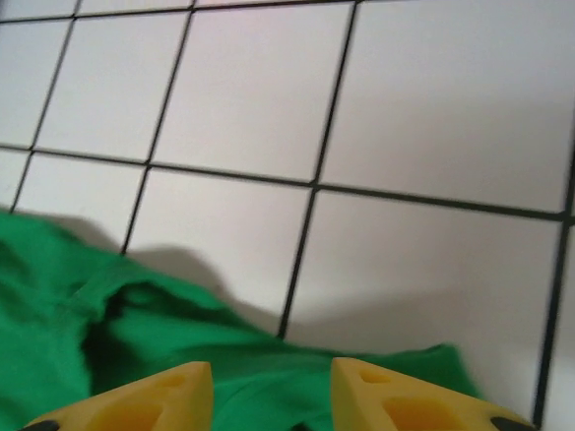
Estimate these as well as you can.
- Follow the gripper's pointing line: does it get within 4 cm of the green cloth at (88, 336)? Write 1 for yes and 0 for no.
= 0
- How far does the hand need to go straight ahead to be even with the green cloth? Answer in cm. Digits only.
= 7.5
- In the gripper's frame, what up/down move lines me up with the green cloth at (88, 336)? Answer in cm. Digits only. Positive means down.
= 5.1
